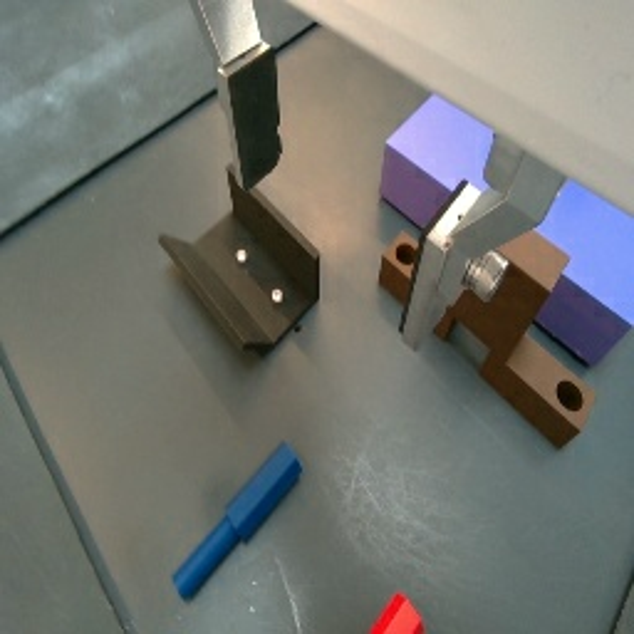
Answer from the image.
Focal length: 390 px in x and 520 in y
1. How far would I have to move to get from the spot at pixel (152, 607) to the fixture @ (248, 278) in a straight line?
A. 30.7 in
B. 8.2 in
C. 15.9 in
B
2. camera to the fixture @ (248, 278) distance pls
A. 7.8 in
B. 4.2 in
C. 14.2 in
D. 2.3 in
C
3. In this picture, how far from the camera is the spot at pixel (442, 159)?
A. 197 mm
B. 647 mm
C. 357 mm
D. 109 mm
C
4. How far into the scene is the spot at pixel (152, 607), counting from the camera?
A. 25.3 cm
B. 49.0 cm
A
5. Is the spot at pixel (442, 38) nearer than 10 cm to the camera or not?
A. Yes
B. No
A
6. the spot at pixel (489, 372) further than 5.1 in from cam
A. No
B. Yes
B
